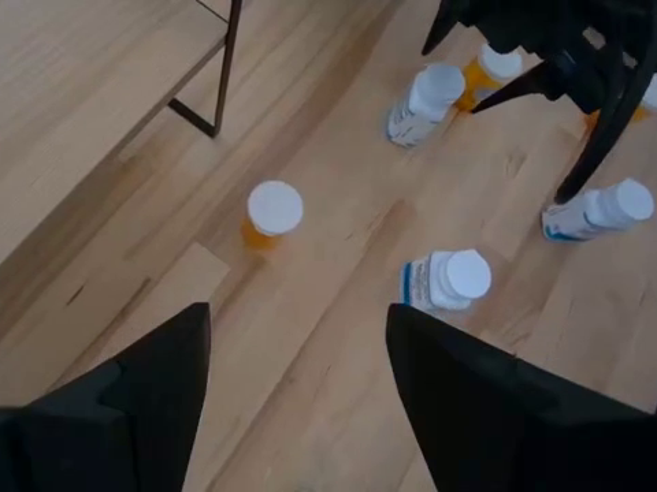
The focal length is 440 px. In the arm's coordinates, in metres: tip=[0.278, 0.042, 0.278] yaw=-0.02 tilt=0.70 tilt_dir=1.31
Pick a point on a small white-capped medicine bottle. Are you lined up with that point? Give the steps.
Small white-capped medicine bottle: pixel (448, 278)
Spot straight below the gripper: (213, 378)
Offset right in the image: about 0.176 m
Offset up in the image: about 0.074 m
Image right, in the arm's axes = (cos(yaw), sin(yaw)) = (cos(-0.02), sin(-0.02)) = (1.000, -0.020)
Image up, in the arm's axes = (-sin(yaw), cos(yaw)) = (0.020, 1.000)
Move = offset right * image right + offset up * image up = 0.176 * (1.000, -0.020) + 0.074 * (0.020, 1.000) = (0.177, 0.070) m
Target = tip + move = (0.278, 0.042) + (0.177, 0.070) = (0.455, 0.112) m
Length of the move = sqrt(0.177^2 + 0.070^2) = 0.190 m
Lined up (within 0.02 m)? 0.190 >= 0.02, so no
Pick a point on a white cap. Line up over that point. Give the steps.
White cap: pixel (275, 204)
Spot straight below the gripper: (213, 378)
Offset right in the image: about 0.039 m
Offset up in the image: about 0.132 m
Image right, in the arm's axes = (cos(yaw), sin(yaw)) = (cos(-0.02), sin(-0.02)) = (1.000, -0.020)
Image up, in the arm's axes = (-sin(yaw), cos(yaw)) = (0.020, 1.000)
Move = offset right * image right + offset up * image up = 0.039 * (1.000, -0.020) + 0.132 * (0.020, 1.000) = (0.042, 0.131) m
Target = tip + move = (0.278, 0.042) + (0.042, 0.131) = (0.320, 0.173) m
Length of the move = sqrt(0.042^2 + 0.131^2) = 0.138 m
Lined up already (within 0.02 m)? 0.138 >= 0.02, so no
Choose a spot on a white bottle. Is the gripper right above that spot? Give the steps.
White bottle: pixel (604, 211)
Spot straight below the gripper: (213, 378)
Offset right in the image: about 0.351 m
Offset up in the image: about 0.147 m
Image right, in the arm's axes = (cos(yaw), sin(yaw)) = (cos(-0.02), sin(-0.02)) = (1.000, -0.020)
Image up, in the arm's axes = (-sin(yaw), cos(yaw)) = (0.020, 1.000)
Move = offset right * image right + offset up * image up = 0.351 * (1.000, -0.020) + 0.147 * (0.020, 1.000) = (0.354, 0.140) m
Target = tip + move = (0.278, 0.042) + (0.354, 0.140) = (0.632, 0.182) m
Length of the move = sqrt(0.354^2 + 0.140^2) = 0.381 m
Lined up (within 0.02 m)? 0.381 >= 0.02, so no
